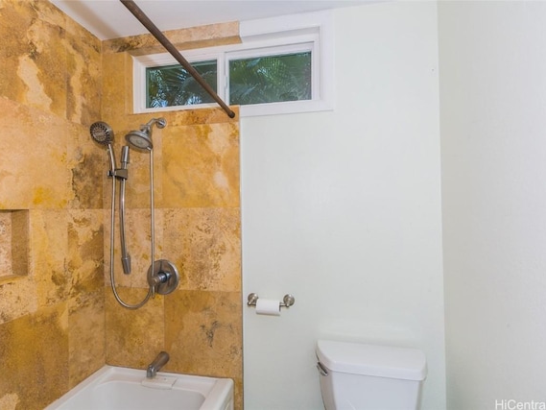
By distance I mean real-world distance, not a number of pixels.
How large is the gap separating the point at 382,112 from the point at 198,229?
1.16 meters

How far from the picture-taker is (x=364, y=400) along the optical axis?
1174 millimetres

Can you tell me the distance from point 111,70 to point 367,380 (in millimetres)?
2148

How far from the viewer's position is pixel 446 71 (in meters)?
1.24

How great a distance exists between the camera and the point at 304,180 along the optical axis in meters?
1.41

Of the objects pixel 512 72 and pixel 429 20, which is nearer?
pixel 512 72

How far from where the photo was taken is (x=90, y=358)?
4.81 feet

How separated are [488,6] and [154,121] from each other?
4.99 feet

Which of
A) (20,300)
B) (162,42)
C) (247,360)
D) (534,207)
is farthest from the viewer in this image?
(247,360)

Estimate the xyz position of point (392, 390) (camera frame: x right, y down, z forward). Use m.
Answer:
(0.52, 0.80, 1.16)

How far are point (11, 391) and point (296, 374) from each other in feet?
4.18

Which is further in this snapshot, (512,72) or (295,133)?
(295,133)

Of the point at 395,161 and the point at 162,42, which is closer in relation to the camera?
the point at 162,42

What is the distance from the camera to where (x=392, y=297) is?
1.34 meters

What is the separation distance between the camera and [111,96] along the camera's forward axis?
157cm

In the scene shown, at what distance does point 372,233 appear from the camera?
136cm

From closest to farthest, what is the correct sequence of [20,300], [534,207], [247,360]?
[534,207] < [20,300] < [247,360]

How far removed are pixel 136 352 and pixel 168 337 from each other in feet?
0.75

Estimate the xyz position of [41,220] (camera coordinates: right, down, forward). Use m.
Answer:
(-1.09, 0.07, 1.22)

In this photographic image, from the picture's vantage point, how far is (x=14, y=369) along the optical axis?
1.10 m

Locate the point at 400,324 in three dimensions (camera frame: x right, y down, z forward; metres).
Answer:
(0.64, 0.59, 1.34)

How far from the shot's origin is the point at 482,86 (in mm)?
987

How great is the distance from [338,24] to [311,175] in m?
0.81
